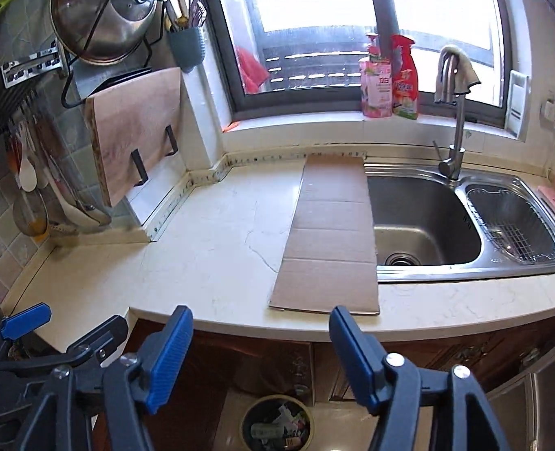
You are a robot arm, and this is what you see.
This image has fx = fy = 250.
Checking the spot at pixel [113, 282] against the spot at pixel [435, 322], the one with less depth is the spot at pixel [435, 322].
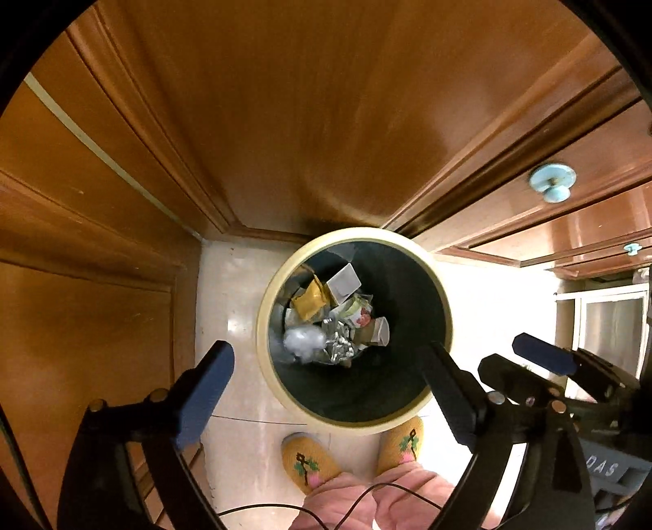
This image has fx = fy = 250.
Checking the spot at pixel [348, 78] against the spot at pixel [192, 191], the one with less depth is the spot at pixel [348, 78].
